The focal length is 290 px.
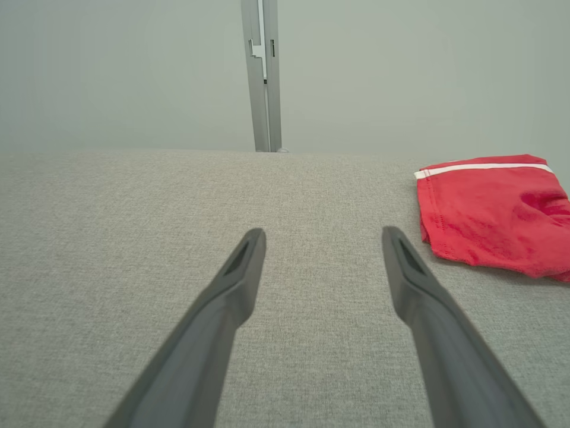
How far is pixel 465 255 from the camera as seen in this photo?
240 mm

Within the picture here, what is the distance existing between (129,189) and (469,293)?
0.368 meters

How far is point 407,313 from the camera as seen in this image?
0.081 m

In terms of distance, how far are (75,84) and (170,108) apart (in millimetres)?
241

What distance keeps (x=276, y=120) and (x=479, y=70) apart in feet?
1.675

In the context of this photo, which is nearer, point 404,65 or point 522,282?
point 522,282

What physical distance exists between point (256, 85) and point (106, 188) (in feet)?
1.597

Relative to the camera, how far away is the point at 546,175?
0.285 m

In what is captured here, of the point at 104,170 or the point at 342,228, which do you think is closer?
the point at 342,228

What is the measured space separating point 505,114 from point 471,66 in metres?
0.164

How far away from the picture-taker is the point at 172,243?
27.5 cm

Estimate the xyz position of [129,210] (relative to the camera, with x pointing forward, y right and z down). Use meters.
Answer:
(0.318, -0.162, -0.004)

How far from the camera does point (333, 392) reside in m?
0.172

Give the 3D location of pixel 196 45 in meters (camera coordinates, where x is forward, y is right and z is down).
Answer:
(0.686, -0.203, -0.390)

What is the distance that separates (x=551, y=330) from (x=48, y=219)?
1.507 feet

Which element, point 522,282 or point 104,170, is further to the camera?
point 104,170

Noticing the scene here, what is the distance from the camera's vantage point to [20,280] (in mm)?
246

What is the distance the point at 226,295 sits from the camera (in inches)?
3.10

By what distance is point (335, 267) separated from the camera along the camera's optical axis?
0.246 metres

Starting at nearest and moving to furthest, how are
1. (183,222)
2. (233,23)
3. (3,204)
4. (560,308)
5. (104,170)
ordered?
(560,308), (183,222), (3,204), (104,170), (233,23)

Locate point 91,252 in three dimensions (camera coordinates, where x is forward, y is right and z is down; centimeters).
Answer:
(26.8, -16.9, 3.4)

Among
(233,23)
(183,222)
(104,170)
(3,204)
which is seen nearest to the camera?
(183,222)

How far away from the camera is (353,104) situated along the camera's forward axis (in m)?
0.730
